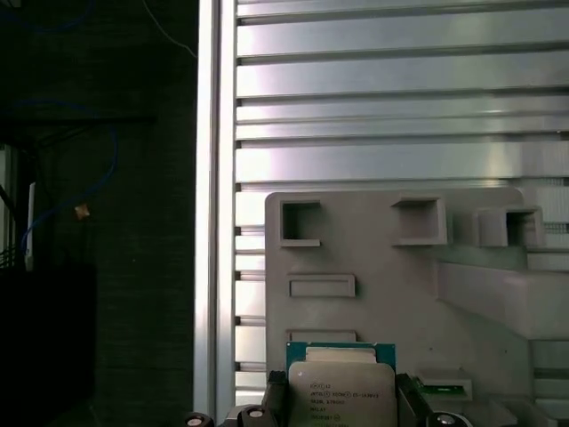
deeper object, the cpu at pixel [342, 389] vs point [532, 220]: Point [532, 220]
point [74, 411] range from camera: 42 inches
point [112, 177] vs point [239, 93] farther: Point [112, 177]
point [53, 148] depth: 45 inches
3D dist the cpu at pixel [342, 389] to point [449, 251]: 8 inches
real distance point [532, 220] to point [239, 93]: 10 inches
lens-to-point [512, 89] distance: 12 inches
